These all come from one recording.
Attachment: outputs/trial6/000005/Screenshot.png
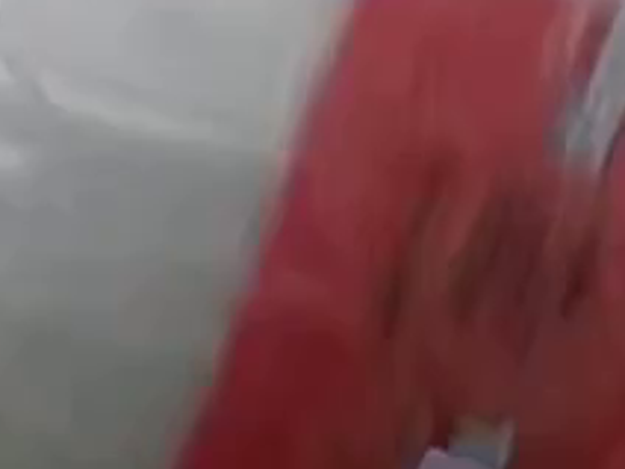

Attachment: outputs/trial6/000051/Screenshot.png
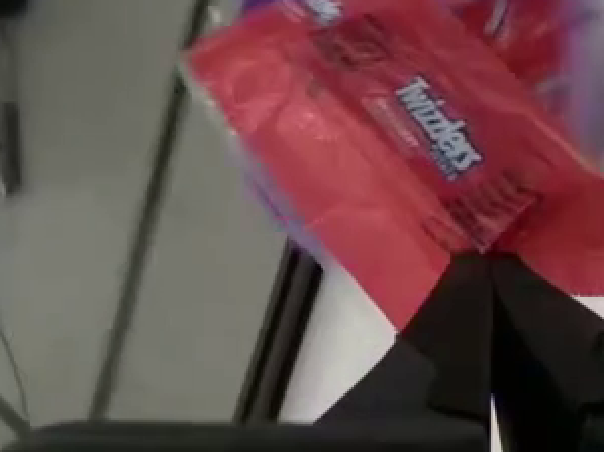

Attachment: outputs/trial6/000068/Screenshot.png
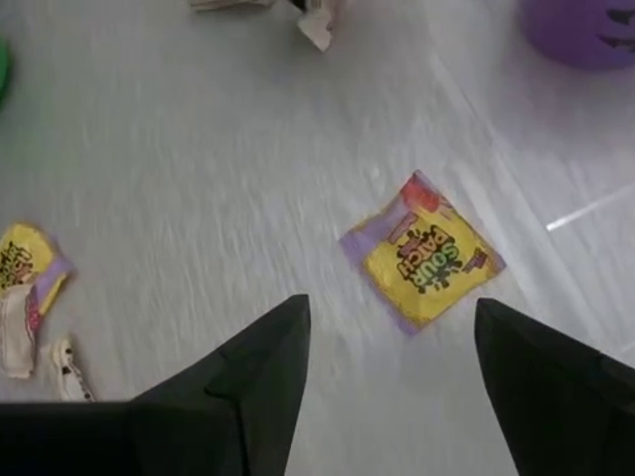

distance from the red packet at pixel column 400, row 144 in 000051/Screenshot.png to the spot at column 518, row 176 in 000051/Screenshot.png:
22mm.
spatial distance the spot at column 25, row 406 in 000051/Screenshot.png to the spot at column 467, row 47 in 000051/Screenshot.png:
2404mm.
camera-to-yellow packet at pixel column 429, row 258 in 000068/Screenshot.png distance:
263mm.
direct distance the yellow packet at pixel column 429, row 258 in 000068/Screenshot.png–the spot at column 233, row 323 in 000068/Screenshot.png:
145mm.
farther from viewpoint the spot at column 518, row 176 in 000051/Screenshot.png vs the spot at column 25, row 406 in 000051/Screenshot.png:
The spot at column 25, row 406 in 000051/Screenshot.png.
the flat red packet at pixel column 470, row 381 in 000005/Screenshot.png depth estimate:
120mm.
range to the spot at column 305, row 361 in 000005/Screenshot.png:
117mm.
